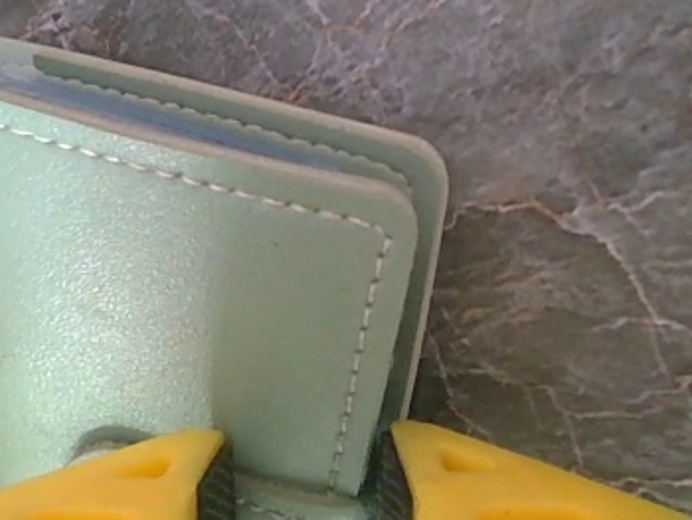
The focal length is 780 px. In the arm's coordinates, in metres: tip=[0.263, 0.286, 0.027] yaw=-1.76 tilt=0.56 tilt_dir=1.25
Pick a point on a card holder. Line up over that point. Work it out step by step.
Card holder: at (137, 291)
Going straight down, the gripper lands at: (305, 456)
Error right in the picture ≈ -0.017 m
Error up in the picture ≈ 0.023 m
Picture right, in the arm's axes = (cos(yaw), sin(yaw)) = (cos(-1.76), sin(-1.76)) = (-0.188, -0.982)
Picture up, in the arm's axes = (-sin(yaw), cos(yaw)) = (0.982, -0.188)
Move = error right * picture right + error up * picture up = -0.017 * (-0.188, -0.982) + 0.023 * (0.982, -0.188) = (0.026, 0.012) m
New position = tip + move = (0.263, 0.286) + (0.026, 0.012) = (0.289, 0.298) m
Distance to move = sqrt(0.026^2 + 0.012^2) = 0.029 m
Lined up before moving (within 0.02 m)? 0.029 >= 0.02, so no
